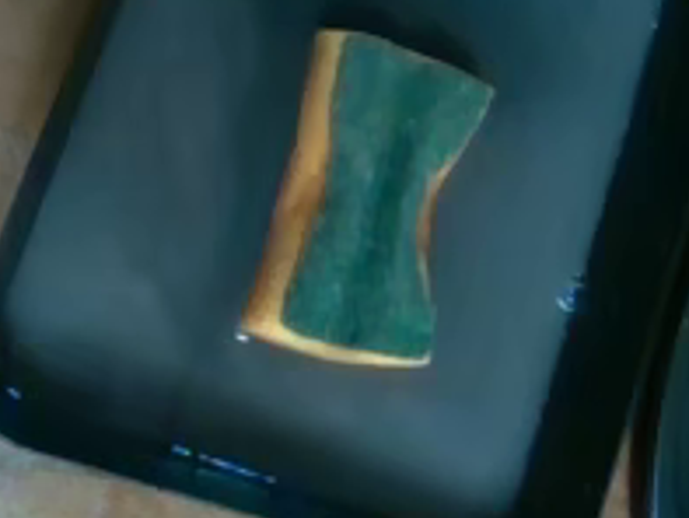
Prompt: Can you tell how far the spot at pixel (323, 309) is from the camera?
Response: About 12.6 inches.

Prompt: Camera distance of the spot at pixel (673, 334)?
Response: About 15.0 inches.

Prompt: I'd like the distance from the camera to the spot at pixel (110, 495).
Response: About 13.1 inches.

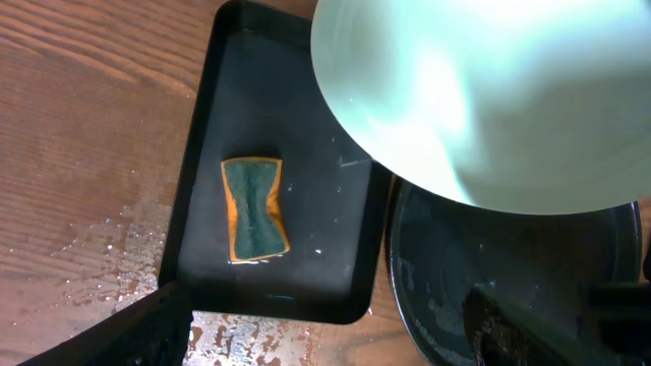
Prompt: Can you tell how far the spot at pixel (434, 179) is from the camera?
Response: About 7.9 inches.

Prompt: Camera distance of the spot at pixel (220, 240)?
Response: About 12.3 inches.

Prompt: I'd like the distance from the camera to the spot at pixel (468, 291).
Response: About 15.0 inches.

